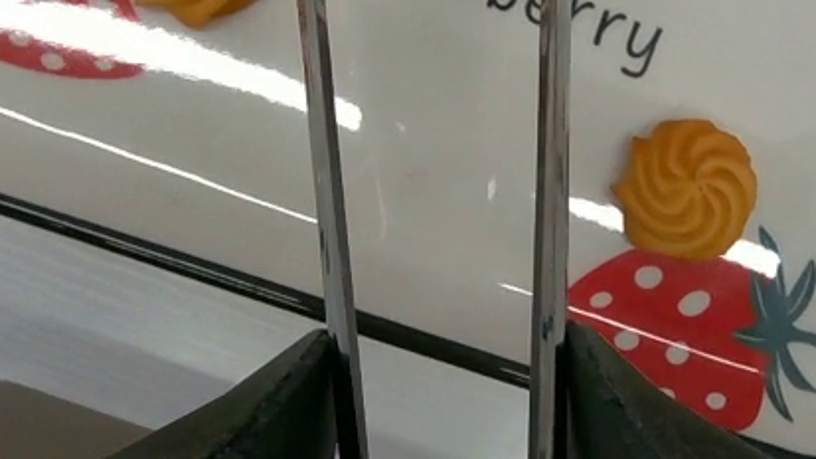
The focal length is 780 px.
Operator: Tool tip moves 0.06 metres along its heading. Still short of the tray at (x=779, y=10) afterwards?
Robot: yes
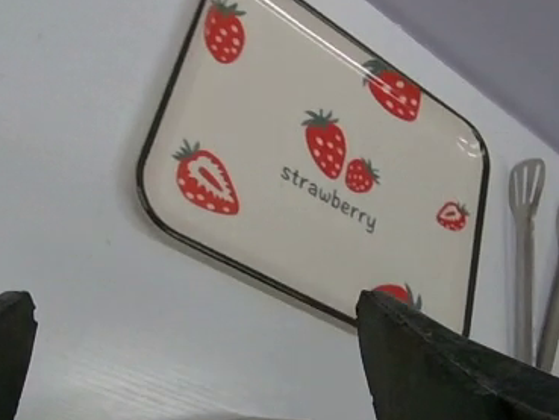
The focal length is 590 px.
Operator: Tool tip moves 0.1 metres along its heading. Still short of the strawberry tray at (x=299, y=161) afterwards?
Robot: yes
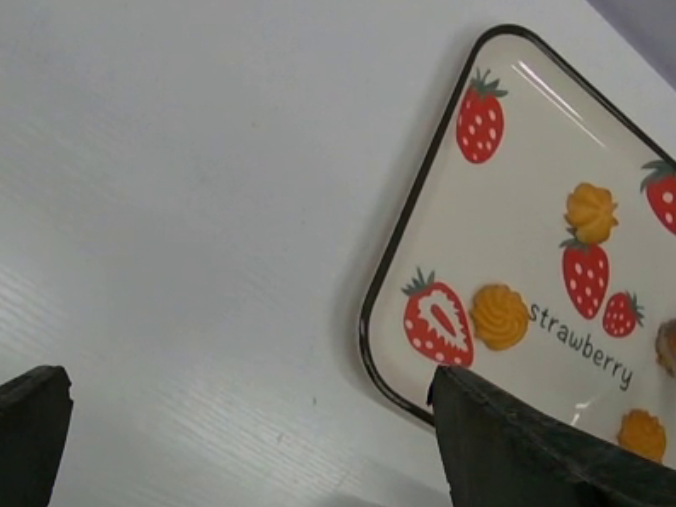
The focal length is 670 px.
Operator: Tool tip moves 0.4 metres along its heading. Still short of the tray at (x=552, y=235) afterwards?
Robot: no
